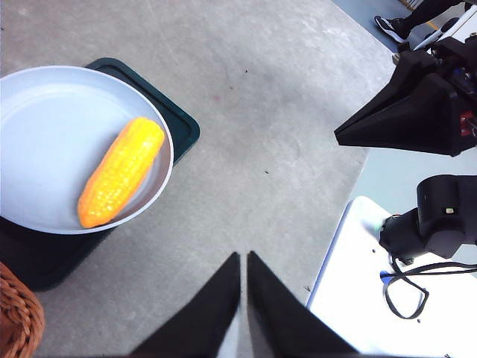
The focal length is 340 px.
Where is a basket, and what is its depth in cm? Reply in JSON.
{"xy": [22, 317], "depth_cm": 24.3}
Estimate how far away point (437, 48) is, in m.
0.233
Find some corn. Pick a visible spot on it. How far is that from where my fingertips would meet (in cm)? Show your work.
Where the fingertips would meet: at (246, 260), depth ~ 12.3 cm
Corn: at (123, 168), depth ~ 34.3 cm
Forward = object depth - fingertip depth = 34.3 - 12.3 = 22.0 cm
Right of the fingertips ~ -12.3 cm
Down from the fingertips ~ -4.1 cm
Straight-line distance = sqrt(forward**2 + right**2 + down**2) = sqrt(22.0**2 + (-12.3)**2 + (-4.1)**2) = 25.5 cm
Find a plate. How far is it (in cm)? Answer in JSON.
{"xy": [63, 113], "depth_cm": 39.2}
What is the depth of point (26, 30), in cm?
42.9
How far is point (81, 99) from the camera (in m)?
0.409
